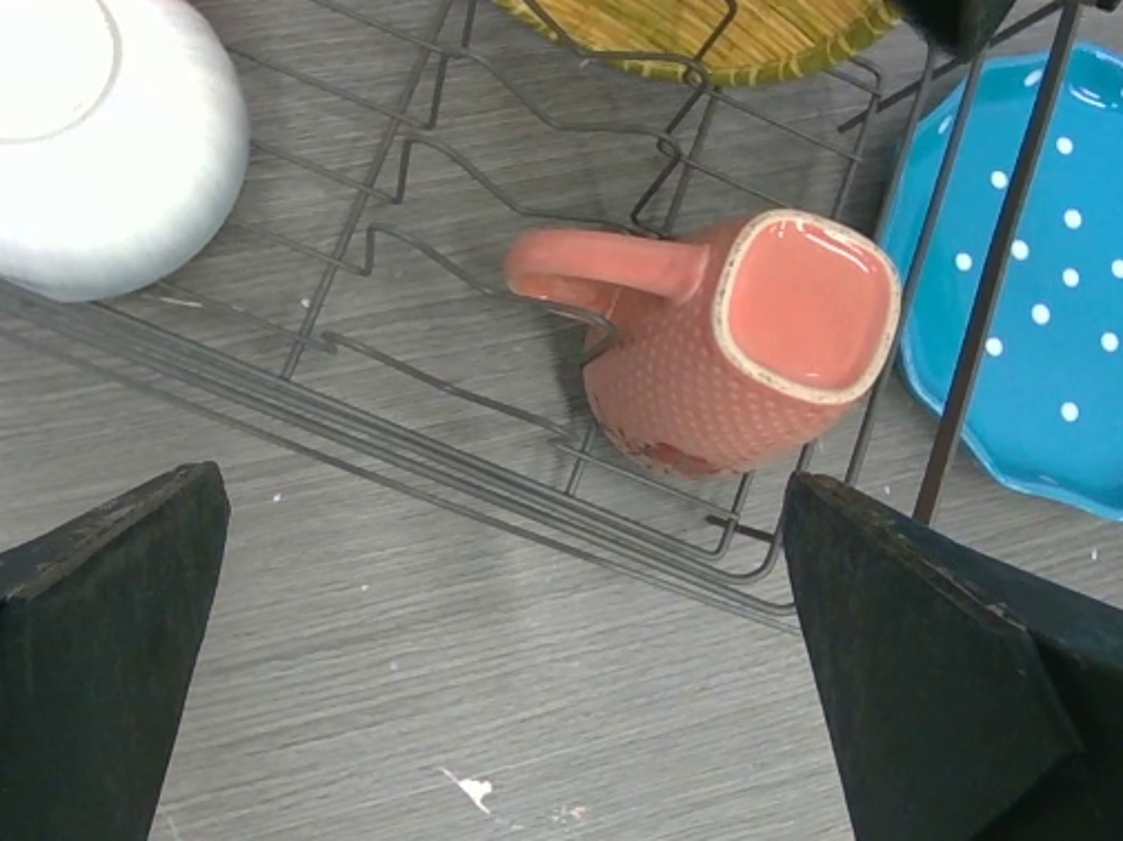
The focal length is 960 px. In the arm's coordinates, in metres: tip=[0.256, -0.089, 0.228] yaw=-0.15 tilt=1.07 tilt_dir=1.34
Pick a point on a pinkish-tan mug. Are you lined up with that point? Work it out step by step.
Pinkish-tan mug: pixel (750, 310)
Spot straight below the gripper: (424, 531)
Offset right in the image ~ 0.077 m
Offset up in the image ~ 0.053 m
Image right, in the arm's axes = (cos(yaw), sin(yaw)) = (cos(-0.15), sin(-0.15)) = (0.989, -0.149)
Image up, in the arm's axes = (-sin(yaw), cos(yaw)) = (0.149, 0.989)
Move = offset right * image right + offset up * image up = 0.077 * (0.989, -0.149) + 0.053 * (0.149, 0.989) = (0.084, 0.041) m
New position = tip + move = (0.256, -0.089) + (0.084, 0.041) = (0.340, -0.048) m
Length of the move = sqrt(0.084**2 + 0.041**2) = 0.093 m
Lined up (within 0.02 m)? 0.093 >= 0.02, so no
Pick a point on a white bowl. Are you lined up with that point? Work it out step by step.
White bowl: pixel (56, 116)
Spot straight below the gripper: (424, 531)
Offset right in the image ~ -0.112 m
Offset up in the image ~ 0.114 m
Image right, in the arm's axes = (cos(yaw), sin(yaw)) = (cos(-0.15), sin(-0.15)) = (0.989, -0.149)
Image up, in the arm's axes = (-sin(yaw), cos(yaw)) = (0.149, 0.989)
Move = offset right * image right + offset up * image up = -0.112 * (0.989, -0.149) + 0.114 * (0.149, 0.989) = (-0.094, 0.129) m
New position = tip + move = (0.256, -0.089) + (-0.094, 0.129) = (0.162, 0.040) m
Length of the move = sqrt((-0.094)**2 + 0.129**2) = 0.160 m
Lined up (within 0.02 m)? 0.160 >= 0.02, so no
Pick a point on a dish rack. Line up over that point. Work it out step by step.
Dish rack: pixel (339, 334)
Spot straight below the gripper: (424, 531)
Offset right in the image ~ -0.033 m
Offset up in the image ~ 0.073 m
Image right, in the arm's axes = (cos(yaw), sin(yaw)) = (cos(-0.15), sin(-0.15)) = (0.989, -0.149)
Image up, in the arm's axes = (-sin(yaw), cos(yaw)) = (0.149, 0.989)
Move = offset right * image right + offset up * image up = -0.033 * (0.989, -0.149) + 0.073 * (0.149, 0.989) = (-0.022, 0.077) m
New position = tip + move = (0.256, -0.089) + (-0.022, 0.077) = (0.234, -0.012) m
Length of the move = sqrt((-0.022)**2 + 0.077**2) = 0.080 m
Already lined up (within 0.02 m)? 0.080 >= 0.02, so no
